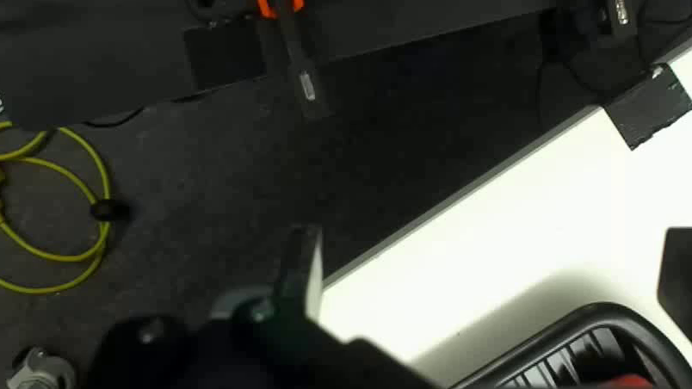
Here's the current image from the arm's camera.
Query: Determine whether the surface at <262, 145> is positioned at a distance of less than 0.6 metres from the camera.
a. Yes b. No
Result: b.
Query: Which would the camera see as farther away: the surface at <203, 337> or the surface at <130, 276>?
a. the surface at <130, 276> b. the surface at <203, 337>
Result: a.
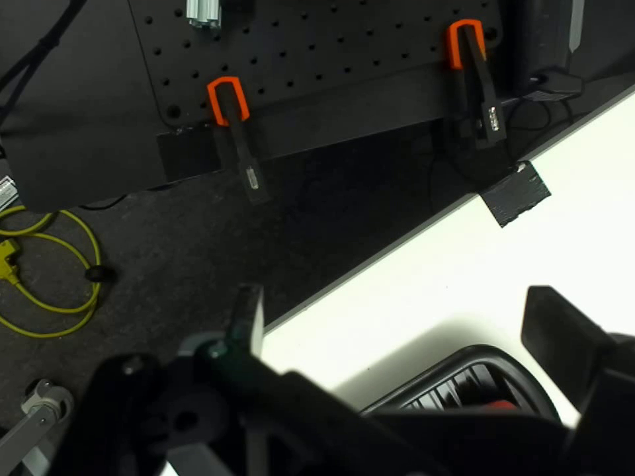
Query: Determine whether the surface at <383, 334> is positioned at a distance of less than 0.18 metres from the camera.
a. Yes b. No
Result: b.
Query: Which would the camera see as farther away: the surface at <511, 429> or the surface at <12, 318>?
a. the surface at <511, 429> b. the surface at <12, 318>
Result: b.
